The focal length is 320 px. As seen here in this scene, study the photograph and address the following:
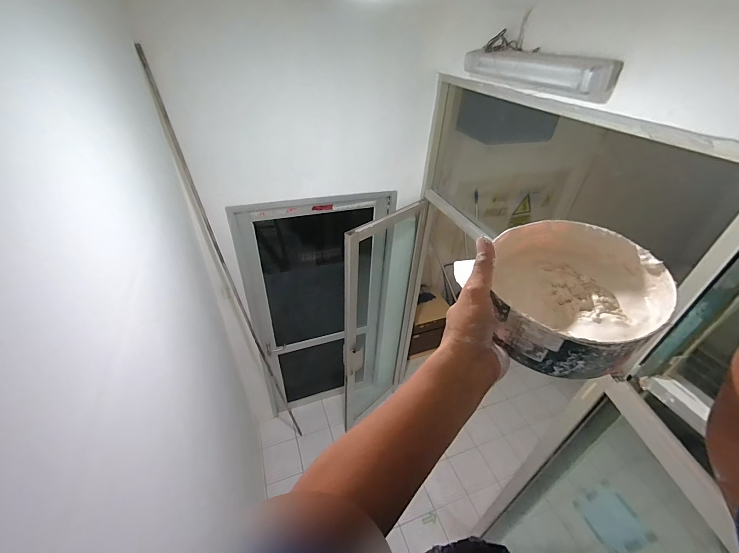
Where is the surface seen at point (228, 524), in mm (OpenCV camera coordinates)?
(-514, 901, 1176)

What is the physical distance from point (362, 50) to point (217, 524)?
2.011 metres

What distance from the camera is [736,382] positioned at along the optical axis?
267 millimetres

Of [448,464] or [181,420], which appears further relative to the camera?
[448,464]

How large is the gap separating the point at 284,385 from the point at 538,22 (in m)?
2.552

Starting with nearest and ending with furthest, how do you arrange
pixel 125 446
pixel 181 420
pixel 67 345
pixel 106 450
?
pixel 67 345 < pixel 106 450 < pixel 125 446 < pixel 181 420

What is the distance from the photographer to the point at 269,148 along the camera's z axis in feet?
5.406

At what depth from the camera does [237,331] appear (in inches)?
84.12

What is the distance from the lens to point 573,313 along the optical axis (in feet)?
1.211

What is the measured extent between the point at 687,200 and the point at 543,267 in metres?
0.786

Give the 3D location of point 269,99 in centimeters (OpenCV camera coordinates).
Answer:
(-47.5, -84.2, 153.5)

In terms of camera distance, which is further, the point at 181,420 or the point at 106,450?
the point at 181,420

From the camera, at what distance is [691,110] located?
0.773 meters

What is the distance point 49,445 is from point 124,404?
9.21 inches

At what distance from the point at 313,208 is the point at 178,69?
2.867ft

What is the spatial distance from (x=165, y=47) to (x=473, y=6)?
1.208m

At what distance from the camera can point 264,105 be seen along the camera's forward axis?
1542 mm

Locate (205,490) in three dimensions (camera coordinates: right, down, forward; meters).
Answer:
(-0.520, 0.678, 1.024)

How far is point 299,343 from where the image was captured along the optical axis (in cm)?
244.1

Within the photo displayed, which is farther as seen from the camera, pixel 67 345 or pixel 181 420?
pixel 181 420

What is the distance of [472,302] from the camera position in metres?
0.319

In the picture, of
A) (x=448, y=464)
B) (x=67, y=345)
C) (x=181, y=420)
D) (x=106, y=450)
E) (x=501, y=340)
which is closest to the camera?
(x=501, y=340)

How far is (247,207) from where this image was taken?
5.711 ft
